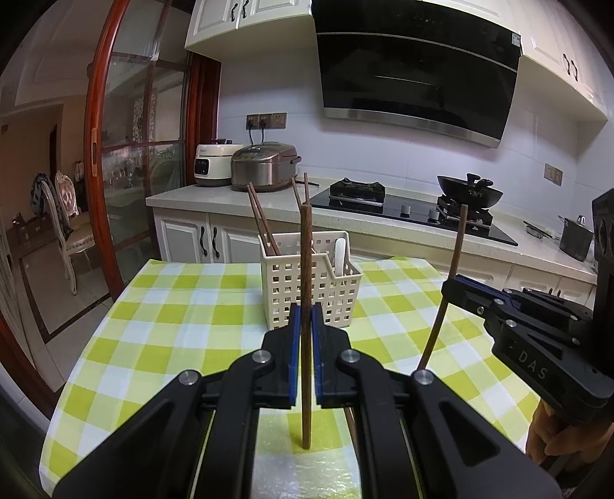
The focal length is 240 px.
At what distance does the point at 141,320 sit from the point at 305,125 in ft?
3.899

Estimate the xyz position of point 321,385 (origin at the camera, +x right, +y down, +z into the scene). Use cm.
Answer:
(0.5, 4.4, 6.8)

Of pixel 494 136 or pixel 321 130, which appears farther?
pixel 321 130

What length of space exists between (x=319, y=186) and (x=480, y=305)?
1.112 metres

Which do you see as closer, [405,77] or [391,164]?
[405,77]

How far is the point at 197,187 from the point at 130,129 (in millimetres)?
526

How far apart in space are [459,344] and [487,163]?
3.594ft

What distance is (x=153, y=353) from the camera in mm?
289

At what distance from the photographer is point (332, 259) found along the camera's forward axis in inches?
16.25

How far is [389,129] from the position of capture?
3.433 ft

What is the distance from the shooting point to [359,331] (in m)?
0.385

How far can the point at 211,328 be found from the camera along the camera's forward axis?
36.4 centimetres

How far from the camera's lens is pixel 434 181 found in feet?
3.506

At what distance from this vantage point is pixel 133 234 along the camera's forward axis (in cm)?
104.2

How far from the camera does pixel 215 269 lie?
1.791ft

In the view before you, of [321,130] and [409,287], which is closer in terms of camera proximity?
[409,287]

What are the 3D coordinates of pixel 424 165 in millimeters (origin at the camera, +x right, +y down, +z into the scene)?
(600, -431, 1058)

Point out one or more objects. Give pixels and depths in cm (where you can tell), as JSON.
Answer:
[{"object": "brown wooden chopstick", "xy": [306, 269], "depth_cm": 11.7}, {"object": "white plastic spoon handle", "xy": [340, 256], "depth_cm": 38.8}, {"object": "cream plastic lattice utensil basket", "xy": [311, 292]}]
